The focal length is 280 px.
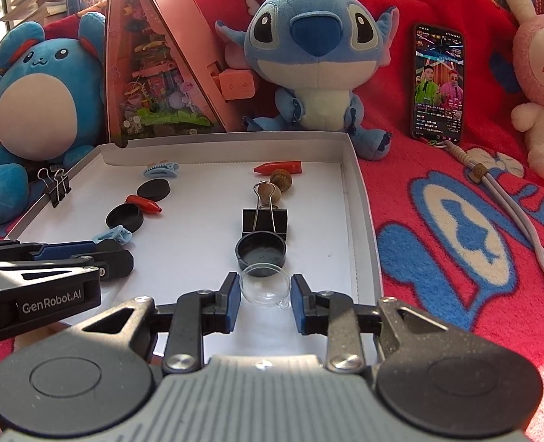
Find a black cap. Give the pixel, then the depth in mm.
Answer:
[261,253], 193 mm

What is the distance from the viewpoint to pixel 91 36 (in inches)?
9.73

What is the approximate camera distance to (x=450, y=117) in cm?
30.5

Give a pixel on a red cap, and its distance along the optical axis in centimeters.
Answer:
[278, 168], 26.5 centimeters

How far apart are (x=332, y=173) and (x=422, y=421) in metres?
0.244

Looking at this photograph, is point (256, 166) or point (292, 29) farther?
point (256, 166)

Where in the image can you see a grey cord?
[516, 213]

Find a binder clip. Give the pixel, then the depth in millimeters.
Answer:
[264,218], 206 millimeters

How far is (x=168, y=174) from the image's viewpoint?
28.0 centimetres

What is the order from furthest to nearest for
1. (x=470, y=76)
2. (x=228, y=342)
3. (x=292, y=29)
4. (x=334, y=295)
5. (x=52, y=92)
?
1. (x=470, y=76)
2. (x=52, y=92)
3. (x=292, y=29)
4. (x=228, y=342)
5. (x=334, y=295)

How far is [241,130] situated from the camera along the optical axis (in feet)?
1.025

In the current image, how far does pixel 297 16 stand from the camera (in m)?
0.204

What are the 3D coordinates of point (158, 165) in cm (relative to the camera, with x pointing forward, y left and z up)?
(27.5, 11.7, 5.7)

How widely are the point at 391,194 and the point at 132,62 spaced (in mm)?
320

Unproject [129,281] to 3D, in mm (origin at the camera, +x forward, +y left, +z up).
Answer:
(183, 102, -44)

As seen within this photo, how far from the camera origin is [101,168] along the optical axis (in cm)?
30.7

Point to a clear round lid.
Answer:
(265,287)

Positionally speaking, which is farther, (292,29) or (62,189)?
(62,189)

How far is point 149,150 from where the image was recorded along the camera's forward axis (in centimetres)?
29.9

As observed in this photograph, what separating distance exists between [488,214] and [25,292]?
0.320 meters

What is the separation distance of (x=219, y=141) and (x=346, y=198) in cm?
14.2

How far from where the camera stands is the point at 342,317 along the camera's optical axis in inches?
3.19
